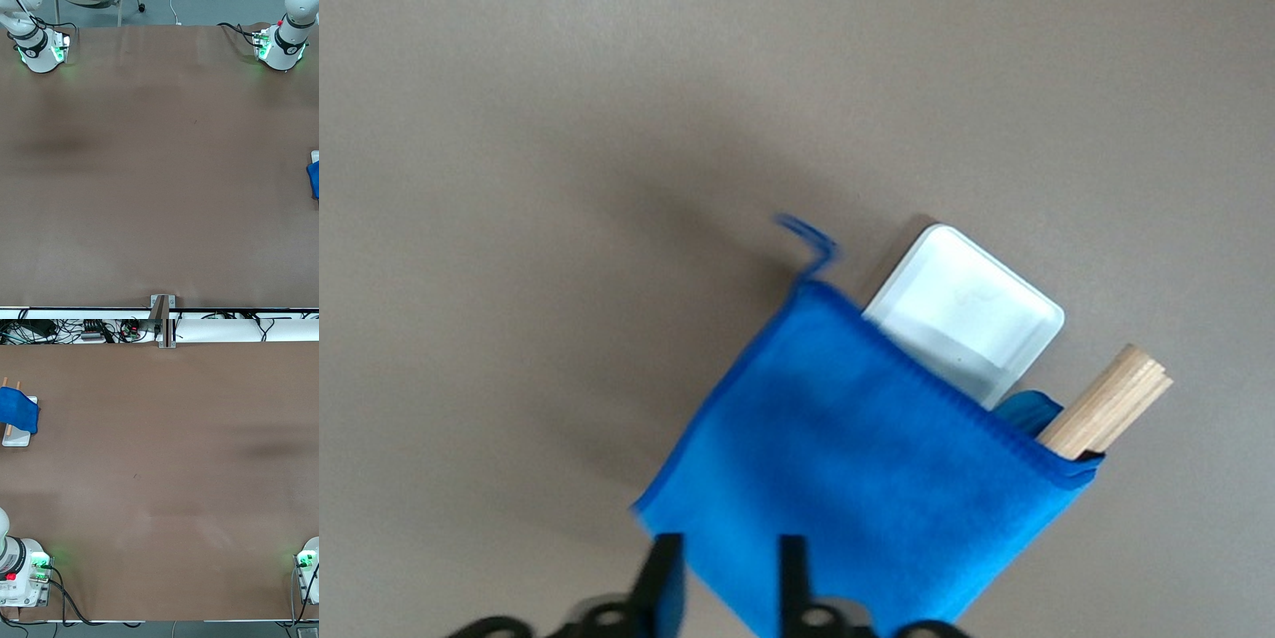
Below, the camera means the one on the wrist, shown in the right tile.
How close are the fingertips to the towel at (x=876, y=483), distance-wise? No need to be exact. 0.11 metres in a straight line.
